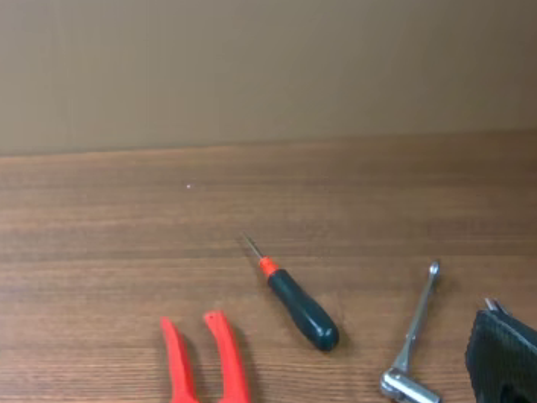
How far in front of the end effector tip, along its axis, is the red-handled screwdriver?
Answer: It's 182 mm.
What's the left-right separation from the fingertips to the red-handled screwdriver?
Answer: It comes to 55 mm right.
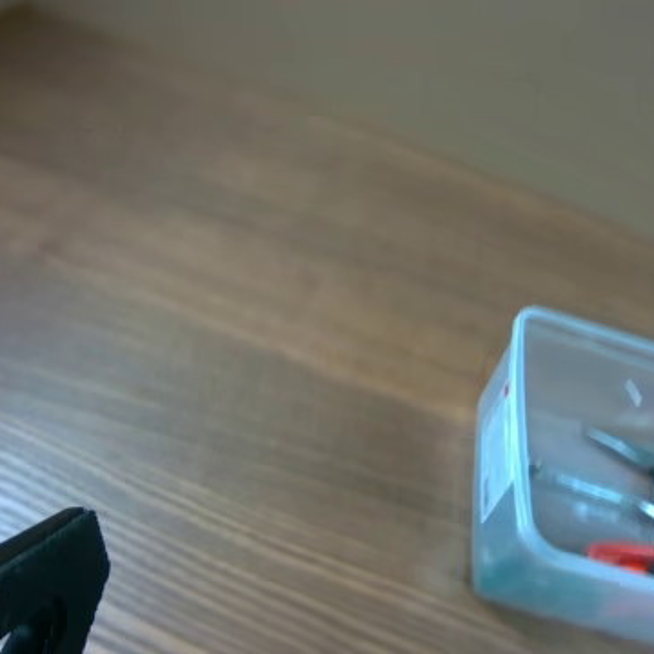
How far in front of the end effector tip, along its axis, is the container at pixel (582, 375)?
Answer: It's 323 mm.
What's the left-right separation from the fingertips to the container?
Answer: It comes to 150 mm right.
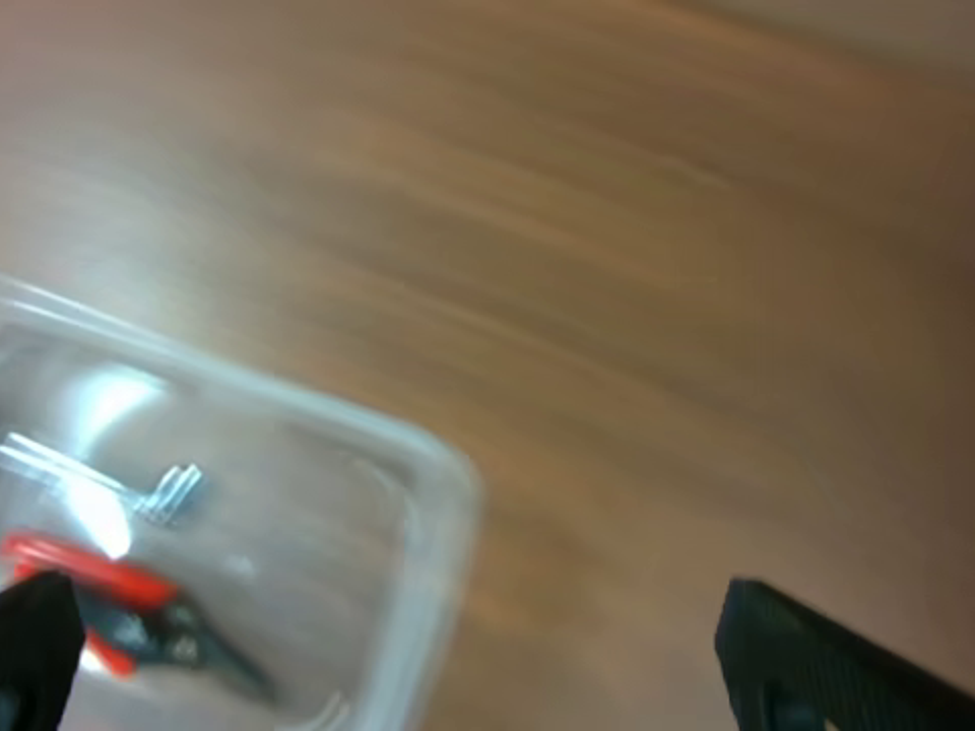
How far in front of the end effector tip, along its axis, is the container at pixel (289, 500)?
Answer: It's 225 mm.
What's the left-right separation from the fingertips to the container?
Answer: It comes to 61 mm left.
